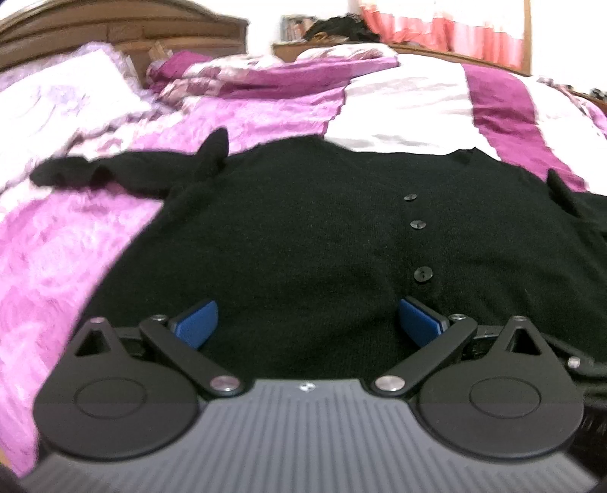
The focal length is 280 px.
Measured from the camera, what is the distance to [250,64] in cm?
79.7

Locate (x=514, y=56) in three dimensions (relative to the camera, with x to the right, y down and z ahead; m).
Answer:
(1.872, -1.617, 1.646)

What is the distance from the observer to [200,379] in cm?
6.1

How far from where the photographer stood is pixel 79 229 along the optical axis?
0.733ft

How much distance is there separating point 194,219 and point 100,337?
169mm

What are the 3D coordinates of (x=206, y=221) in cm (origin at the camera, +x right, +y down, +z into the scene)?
(-8.6, -1.0, 22.6)

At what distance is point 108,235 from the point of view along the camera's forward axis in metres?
0.214

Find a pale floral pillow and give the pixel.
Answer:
(68, 99)

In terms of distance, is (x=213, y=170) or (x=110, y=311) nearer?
(x=110, y=311)

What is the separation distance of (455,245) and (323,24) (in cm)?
265.9

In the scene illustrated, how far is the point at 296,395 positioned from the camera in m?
0.055

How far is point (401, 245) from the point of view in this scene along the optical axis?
7.74 inches

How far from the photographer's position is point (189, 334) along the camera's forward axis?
0.106 m

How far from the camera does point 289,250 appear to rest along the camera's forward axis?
0.196m

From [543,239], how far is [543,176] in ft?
0.791

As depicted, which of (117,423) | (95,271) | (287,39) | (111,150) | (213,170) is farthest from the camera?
(287,39)

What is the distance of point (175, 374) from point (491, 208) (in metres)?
0.288

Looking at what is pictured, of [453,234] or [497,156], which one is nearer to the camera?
[453,234]
